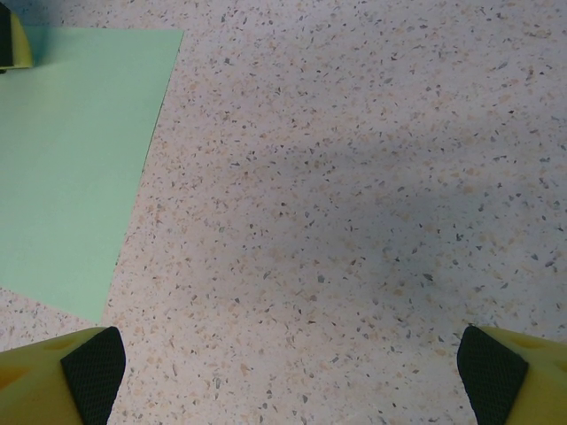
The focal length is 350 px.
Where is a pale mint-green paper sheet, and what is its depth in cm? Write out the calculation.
Pixel: (80, 112)
Edges: (22, 293), (98, 29)
Size in the image = √((98 - 22)² + (293 - 29)²) = 275 px
Actual size ≈ 19.5 cm
Depth = focal length × actual size / size in the image = 350 × 19.5 / 275 = 24.8 cm
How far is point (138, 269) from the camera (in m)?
0.21
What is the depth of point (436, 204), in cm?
16.4
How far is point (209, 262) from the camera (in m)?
0.19
